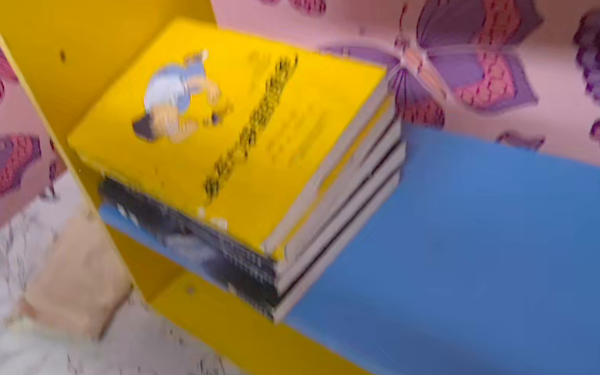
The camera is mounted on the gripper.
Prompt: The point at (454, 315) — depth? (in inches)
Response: It's roughly 13 inches from the lens.

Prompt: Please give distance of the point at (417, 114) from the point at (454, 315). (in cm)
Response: About 40 centimetres apart.

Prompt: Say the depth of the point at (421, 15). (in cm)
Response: 61 centimetres.

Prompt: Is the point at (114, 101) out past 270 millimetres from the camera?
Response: Yes

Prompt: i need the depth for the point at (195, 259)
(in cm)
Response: Roughly 37 centimetres.

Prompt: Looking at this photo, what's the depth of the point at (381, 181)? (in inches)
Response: Around 15 inches.

